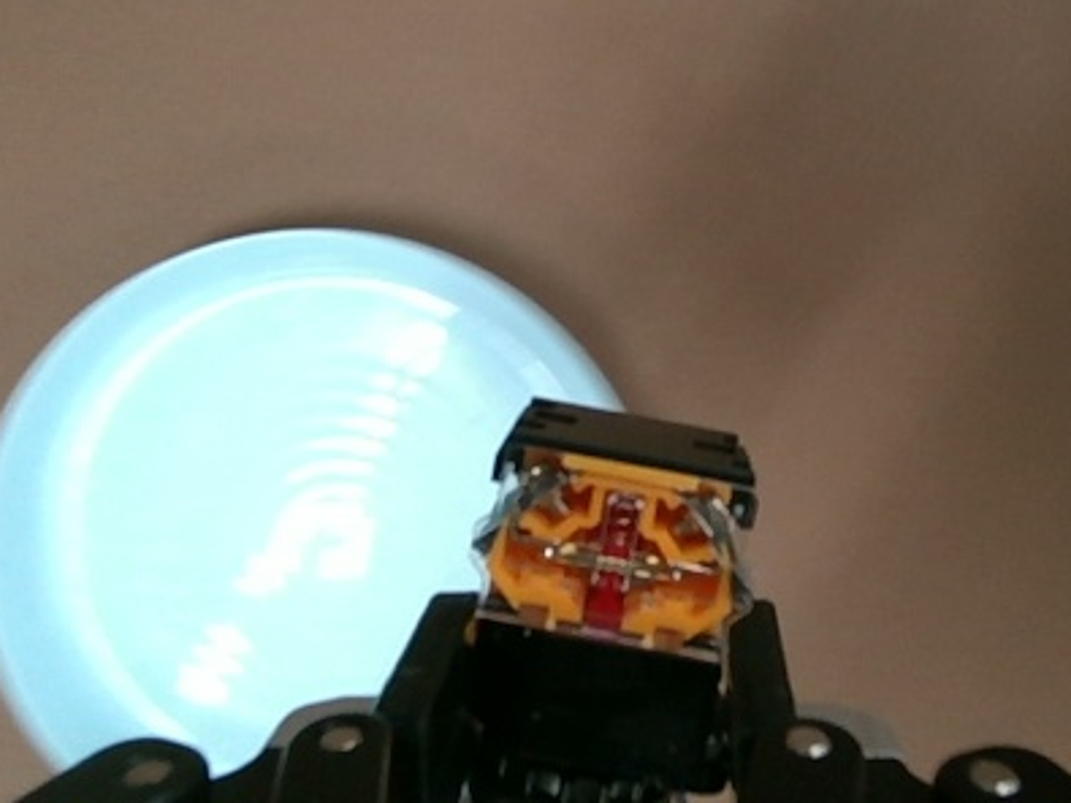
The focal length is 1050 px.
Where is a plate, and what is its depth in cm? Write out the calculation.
Location: (220, 500)
Edges: (20, 721), (454, 261)
Span in the image = sqrt((454 - 20)^2 + (721 - 261)^2) = 632 px
True span: about 17.5 cm
Distance = focal length * true span / span in the image = 1050 * 17.5 / 632 = 29.1 cm
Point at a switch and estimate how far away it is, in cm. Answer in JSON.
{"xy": [611, 543], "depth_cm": 14.2}
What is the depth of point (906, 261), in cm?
31.5
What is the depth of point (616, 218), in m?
0.308
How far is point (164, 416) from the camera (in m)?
0.294
